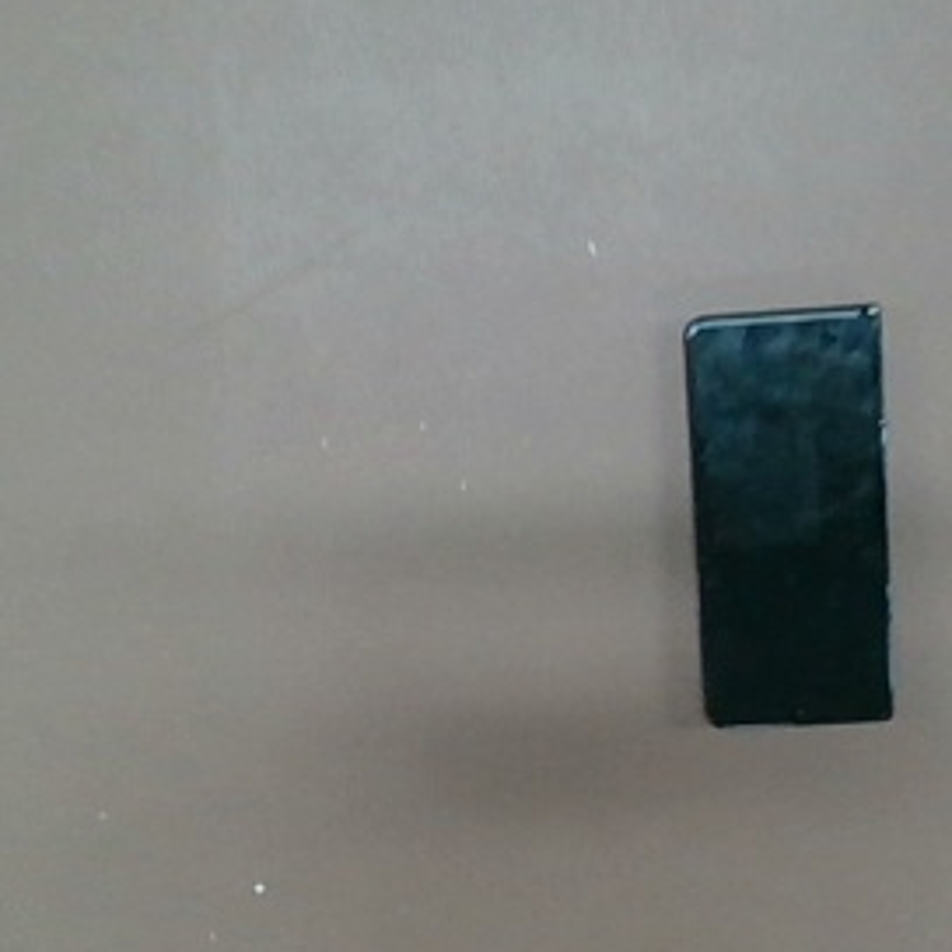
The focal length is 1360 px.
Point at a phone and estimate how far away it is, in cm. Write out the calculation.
Position in the image: (785, 386)
Opposite edges: (781, 312), (796, 721)
Size in pixels = √((796 - 781)² + (721 - 312)²) = 409 px
True size ≈ 15.6 cm
Distance from the camera = focal length · true size / size in pixels = 1360 · 15.6 / 409 = 51.9 cm
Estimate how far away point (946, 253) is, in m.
0.496
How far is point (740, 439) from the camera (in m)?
0.506
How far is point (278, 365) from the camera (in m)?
0.508
